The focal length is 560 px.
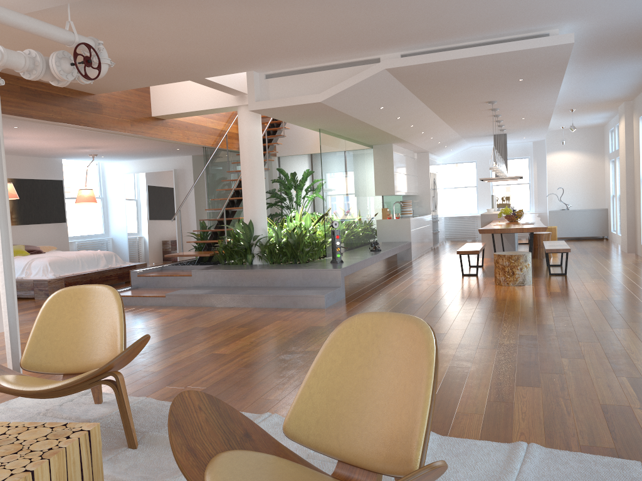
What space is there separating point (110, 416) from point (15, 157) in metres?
8.66

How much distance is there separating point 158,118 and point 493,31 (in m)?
5.07

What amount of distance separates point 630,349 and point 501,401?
58.1 inches

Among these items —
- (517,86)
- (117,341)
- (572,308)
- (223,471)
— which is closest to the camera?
(223,471)

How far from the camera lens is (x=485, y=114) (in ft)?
30.5

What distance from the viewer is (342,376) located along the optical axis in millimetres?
1943

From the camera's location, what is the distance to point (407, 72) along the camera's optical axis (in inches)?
236

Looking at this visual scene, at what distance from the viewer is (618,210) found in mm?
11828

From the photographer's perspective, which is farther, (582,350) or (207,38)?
(207,38)

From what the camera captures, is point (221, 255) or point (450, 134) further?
point (450, 134)

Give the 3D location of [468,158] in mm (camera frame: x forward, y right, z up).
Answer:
(15142, 4004, 2228)

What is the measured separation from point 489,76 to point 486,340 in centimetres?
342

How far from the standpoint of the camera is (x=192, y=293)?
678 cm

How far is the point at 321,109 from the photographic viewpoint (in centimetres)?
657

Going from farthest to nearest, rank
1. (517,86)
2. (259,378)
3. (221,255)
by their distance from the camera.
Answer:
(221,255)
(517,86)
(259,378)

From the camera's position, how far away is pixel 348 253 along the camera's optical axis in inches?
341

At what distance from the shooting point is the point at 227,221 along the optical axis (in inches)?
358

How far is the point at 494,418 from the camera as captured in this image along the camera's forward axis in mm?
2843

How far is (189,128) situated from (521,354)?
6.76m

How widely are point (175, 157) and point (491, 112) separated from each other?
652 cm

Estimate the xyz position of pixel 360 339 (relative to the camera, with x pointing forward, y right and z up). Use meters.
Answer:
(1.98, 0.14, -0.35)

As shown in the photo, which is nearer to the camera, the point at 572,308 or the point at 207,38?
the point at 207,38

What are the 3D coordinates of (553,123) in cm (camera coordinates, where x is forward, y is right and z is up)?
(1241, 518, 261)
